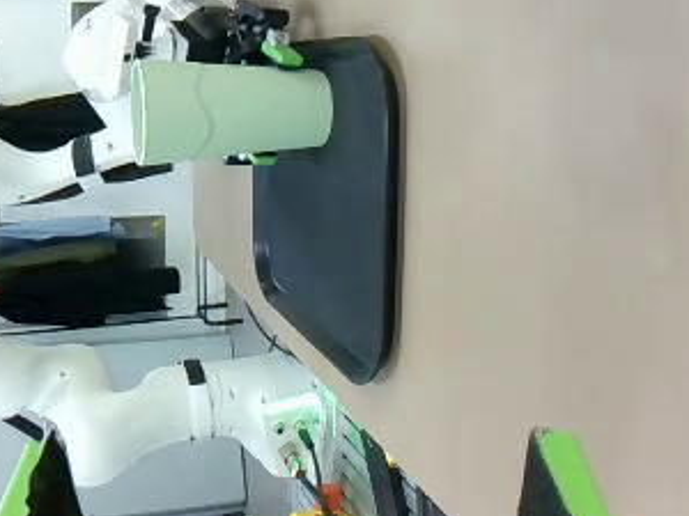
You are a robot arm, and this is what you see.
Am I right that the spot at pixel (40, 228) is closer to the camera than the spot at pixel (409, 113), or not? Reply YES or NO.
NO
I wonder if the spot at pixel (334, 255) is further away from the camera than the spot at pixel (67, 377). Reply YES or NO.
NO
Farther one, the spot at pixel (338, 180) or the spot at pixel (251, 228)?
the spot at pixel (251, 228)
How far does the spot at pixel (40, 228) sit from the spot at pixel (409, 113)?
405.6 centimetres
